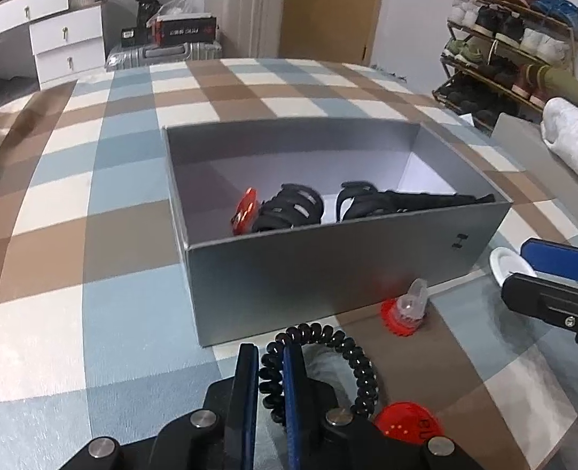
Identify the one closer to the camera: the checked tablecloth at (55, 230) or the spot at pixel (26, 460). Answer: spot at pixel (26, 460)
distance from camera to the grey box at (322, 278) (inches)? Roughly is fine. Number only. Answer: 5
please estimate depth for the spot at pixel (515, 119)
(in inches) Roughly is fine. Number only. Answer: 17
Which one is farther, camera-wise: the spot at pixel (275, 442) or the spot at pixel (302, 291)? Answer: spot at pixel (302, 291)
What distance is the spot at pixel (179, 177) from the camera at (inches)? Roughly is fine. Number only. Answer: 7
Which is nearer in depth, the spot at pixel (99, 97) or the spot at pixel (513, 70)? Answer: spot at pixel (99, 97)
